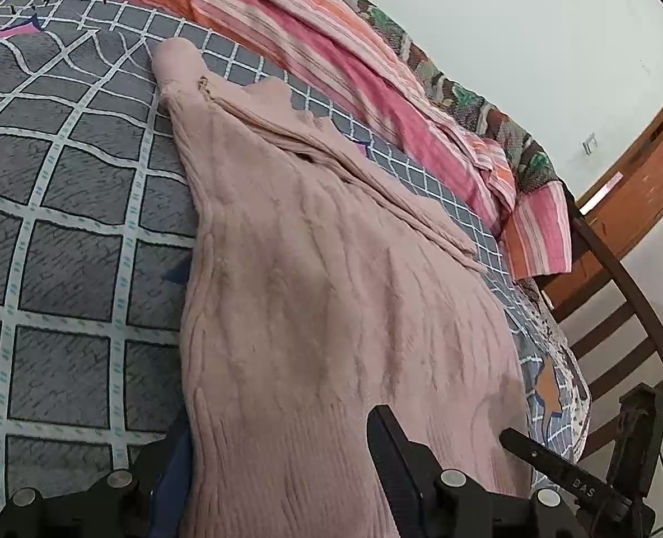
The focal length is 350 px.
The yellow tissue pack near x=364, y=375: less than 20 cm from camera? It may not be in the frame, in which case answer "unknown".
unknown
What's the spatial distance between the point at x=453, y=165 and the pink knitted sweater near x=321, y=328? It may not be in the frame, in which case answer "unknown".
I get 64.0 cm.
